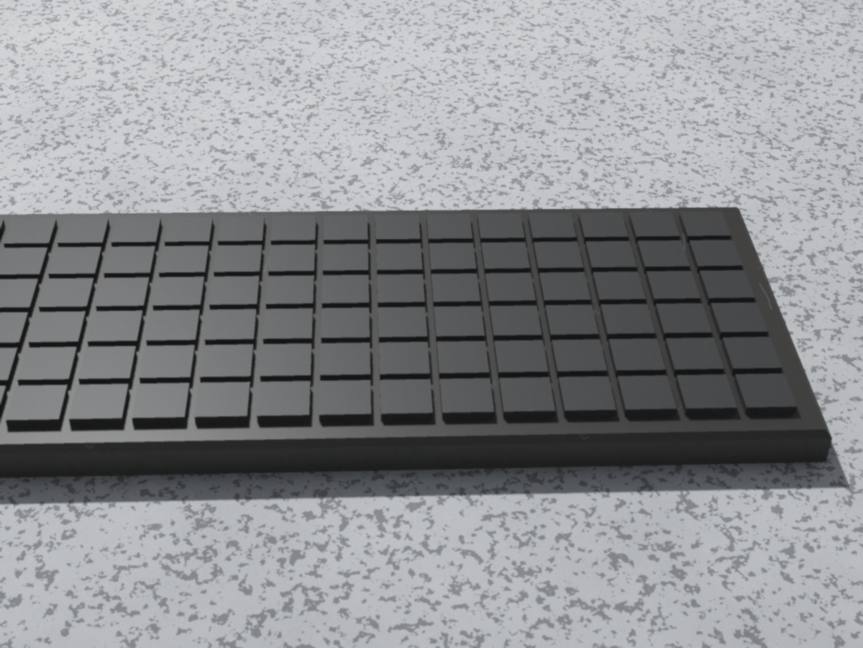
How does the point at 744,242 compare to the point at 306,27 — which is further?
the point at 306,27

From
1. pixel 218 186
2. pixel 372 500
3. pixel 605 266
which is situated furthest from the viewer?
pixel 218 186

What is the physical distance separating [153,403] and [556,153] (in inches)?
9.07

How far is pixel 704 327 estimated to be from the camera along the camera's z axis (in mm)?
464

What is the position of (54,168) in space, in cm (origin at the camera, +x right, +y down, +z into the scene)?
(-15.5, -6.4, 56.9)

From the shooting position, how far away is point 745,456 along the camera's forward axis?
0.432 m

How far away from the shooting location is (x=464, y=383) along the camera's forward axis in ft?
1.441

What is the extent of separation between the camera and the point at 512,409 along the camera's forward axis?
0.430 meters

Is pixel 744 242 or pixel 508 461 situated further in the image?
pixel 744 242

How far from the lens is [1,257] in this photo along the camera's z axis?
48.9cm

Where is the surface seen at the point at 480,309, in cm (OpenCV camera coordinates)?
(1.6, -0.5, 47.0)

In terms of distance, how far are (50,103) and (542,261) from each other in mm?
250

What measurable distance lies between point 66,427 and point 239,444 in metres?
0.053

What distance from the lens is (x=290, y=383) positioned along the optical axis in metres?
0.438

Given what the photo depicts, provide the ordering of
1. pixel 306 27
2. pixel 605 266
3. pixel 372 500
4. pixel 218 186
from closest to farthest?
pixel 372 500, pixel 605 266, pixel 218 186, pixel 306 27

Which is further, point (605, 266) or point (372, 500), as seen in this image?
point (605, 266)

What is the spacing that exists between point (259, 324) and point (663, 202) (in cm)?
18.2

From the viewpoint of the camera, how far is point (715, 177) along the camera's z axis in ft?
1.878

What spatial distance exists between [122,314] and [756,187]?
0.263 m

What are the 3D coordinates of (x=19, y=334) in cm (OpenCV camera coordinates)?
(-13.5, 0.3, 45.5)

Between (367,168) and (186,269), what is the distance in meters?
0.115

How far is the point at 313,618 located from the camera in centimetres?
38.5

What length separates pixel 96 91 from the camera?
620 millimetres
